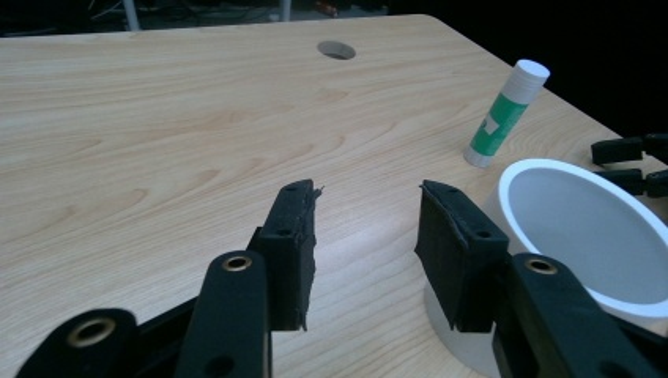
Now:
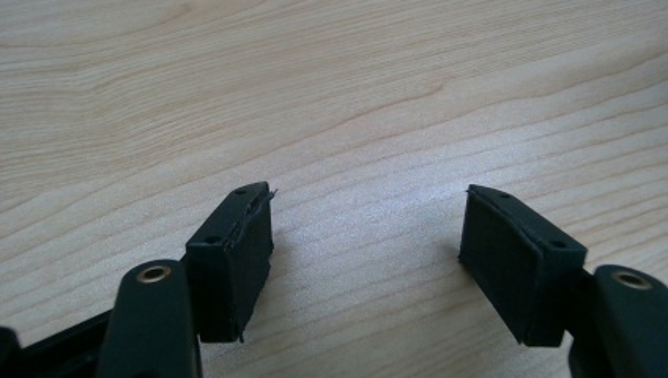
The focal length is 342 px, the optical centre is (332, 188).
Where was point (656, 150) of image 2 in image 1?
[397, 305]
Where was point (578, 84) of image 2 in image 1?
[358, 259]
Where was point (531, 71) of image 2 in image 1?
[330, 251]
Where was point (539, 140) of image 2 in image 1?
[329, 307]
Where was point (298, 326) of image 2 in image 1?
out of view
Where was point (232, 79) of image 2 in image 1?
[109, 279]
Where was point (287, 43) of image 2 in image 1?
[157, 241]
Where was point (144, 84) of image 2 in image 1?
[28, 291]
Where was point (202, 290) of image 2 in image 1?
on the gripper
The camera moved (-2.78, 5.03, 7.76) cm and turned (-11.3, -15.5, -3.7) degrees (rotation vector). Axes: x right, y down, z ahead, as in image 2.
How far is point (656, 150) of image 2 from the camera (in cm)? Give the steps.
Match in image 1: (397, 305)
Lens distortion: small
Without the rotation = (397, 305) rotated by (11.3, 15.5, 3.7) degrees = (489, 247)
Shift in x = 489 − 656 = -167 px
Pixels from centre = 489 − 332 = 157 px
Depth = (focal length × move right − pixels from centre × move ahead) / shift = (342 × (-2.78) − 157 × 7.76) / (-167) = (-950.76 − 1218.32) / (-167) = -2169.08 / (-167) = 13.0 cm
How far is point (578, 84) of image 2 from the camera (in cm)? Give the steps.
Match in image 1: (358, 259)
Lens distortion: small
Without the rotation = (358, 259) rotated by (11.3, 15.5, 3.7) degrees = (451, 197)
Shift in x = 451 − 578 = -127 px
Pixels from centre = 451 − 332 = 119 px
Depth = (focal length × move right − pixels from centre × move ahead) / shift = (342 × (-2.78) − 119 × 7.76) / (-127) = (-950.76 − 923.44) / (-127) = -1874.2 / (-127) = 14.8 cm
